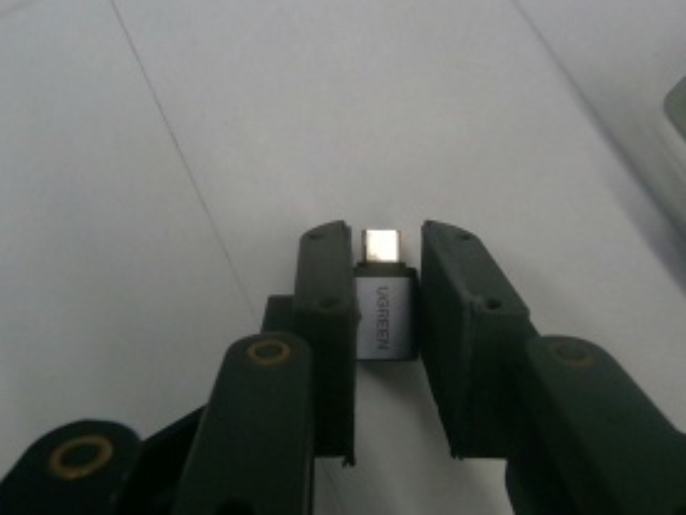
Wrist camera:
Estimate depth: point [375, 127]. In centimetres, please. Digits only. 12.7
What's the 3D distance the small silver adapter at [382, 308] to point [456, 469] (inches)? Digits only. 1.6
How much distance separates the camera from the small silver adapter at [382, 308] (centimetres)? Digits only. 9.3
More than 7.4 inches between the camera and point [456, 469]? nope
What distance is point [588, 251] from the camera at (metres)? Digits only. 0.119
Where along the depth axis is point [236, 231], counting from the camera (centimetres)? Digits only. 12.3
